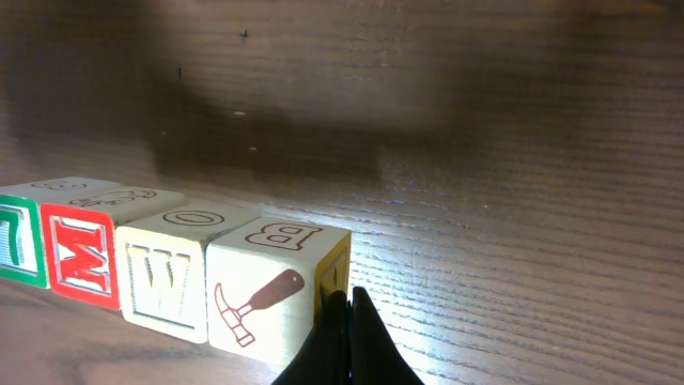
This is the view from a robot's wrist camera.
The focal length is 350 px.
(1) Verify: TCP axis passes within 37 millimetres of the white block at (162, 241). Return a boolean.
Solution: False
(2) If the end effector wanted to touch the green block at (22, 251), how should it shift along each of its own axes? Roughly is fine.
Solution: Left by 106 millimetres, then up by 5 millimetres, then forward by 24 millimetres.
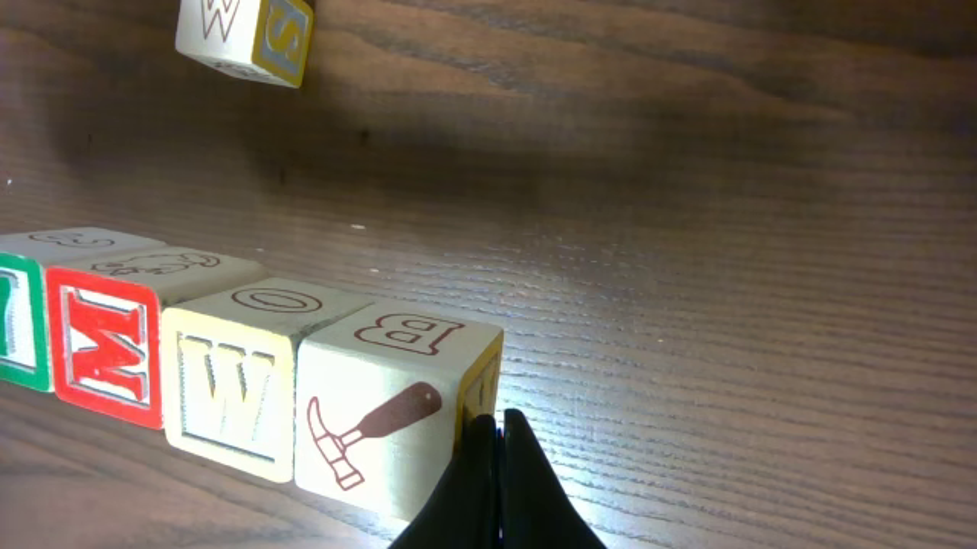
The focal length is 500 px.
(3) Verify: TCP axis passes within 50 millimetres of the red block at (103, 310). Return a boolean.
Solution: False
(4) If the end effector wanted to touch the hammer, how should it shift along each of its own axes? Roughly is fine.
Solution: Left by 12 millimetres, then up by 16 millimetres, then back by 6 millimetres.
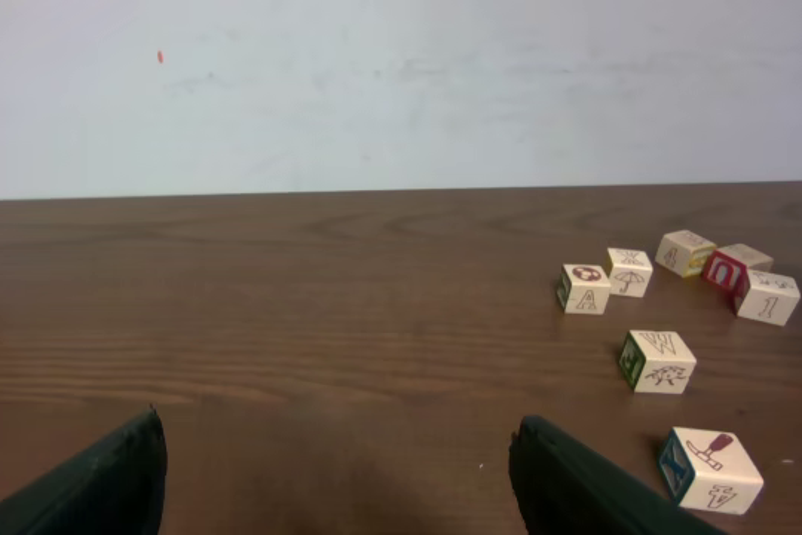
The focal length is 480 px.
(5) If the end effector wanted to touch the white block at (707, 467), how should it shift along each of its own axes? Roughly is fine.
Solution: Right by 184 millimetres, then down by 121 millimetres, then forward by 99 millimetres.
